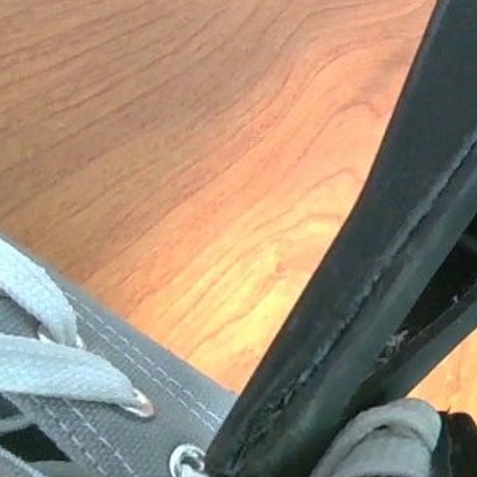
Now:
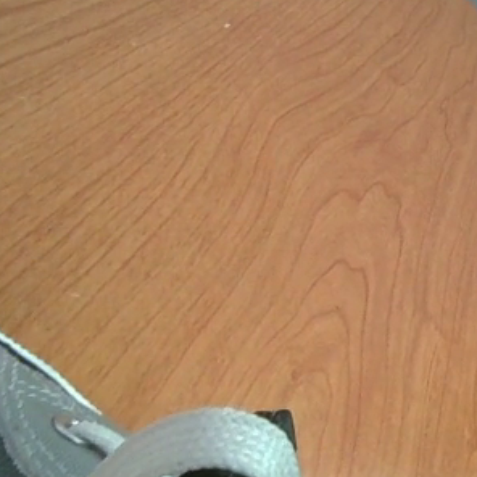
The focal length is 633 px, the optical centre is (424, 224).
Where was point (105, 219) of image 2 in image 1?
[108, 59]
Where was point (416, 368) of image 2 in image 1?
hidden
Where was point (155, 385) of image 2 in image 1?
[128, 237]
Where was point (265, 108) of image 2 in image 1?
[298, 0]
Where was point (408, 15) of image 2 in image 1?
out of view
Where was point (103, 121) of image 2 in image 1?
out of view
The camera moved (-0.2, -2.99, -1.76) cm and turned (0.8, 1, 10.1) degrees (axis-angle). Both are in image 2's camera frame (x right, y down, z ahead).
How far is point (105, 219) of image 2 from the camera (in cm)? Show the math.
Match in image 1: (108, 59)
Lens distortion: small
Without the rotation = (108, 59) rotated by (-0.8, -1, -10.1) degrees = (72, 126)
Parallax in y = 126 - 219 = -93 px
Pixels from centre = 126 - 224 = -98 px
Depth = (focal length * move down - pixels from centre * move ahead) / parallax = (633 * (-2.99) - (-98) * (-1.76)) / (-93) = (-1892.67 - 172.48) / (-93) = -2065.15 / (-93) = 22.2 cm
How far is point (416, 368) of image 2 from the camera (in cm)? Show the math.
Match in image 1: hidden, so can't triangulate
Depth: about 28.5 cm
